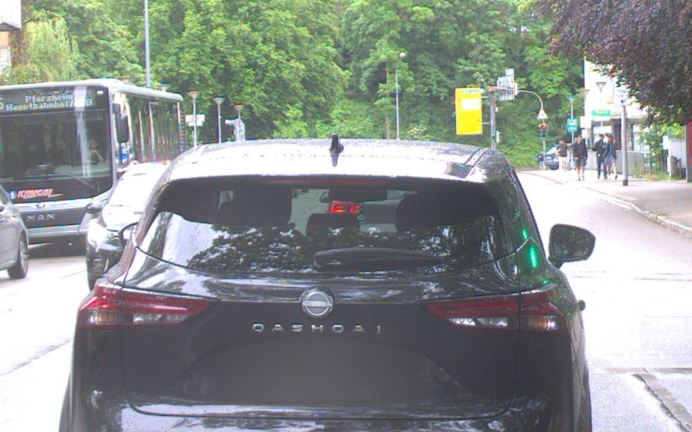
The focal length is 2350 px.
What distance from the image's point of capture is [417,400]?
7.45 meters

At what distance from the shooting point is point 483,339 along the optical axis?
7506mm

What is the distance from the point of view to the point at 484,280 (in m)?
7.41

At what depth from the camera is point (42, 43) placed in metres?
74.4

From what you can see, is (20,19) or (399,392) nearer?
(399,392)

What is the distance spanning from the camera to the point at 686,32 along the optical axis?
5322 centimetres

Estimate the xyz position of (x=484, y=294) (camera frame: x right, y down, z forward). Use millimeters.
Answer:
(438, 246, 7445)

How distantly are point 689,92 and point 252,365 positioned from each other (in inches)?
2177

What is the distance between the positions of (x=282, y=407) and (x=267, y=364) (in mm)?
150

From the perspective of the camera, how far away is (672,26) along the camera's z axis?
53809 millimetres

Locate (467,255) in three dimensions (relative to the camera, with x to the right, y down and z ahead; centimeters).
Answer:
(39, 13, 753)

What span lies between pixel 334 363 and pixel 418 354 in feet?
0.89

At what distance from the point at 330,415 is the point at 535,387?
656 mm

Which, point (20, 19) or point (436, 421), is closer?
point (436, 421)

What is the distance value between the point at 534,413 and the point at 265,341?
89 centimetres

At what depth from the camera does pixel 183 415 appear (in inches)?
296

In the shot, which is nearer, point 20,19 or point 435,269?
point 435,269

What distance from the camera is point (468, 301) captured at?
747 cm

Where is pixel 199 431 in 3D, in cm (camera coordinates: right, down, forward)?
(-46, 68, 746)

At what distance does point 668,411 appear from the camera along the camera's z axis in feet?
47.0

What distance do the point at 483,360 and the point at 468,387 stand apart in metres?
0.12
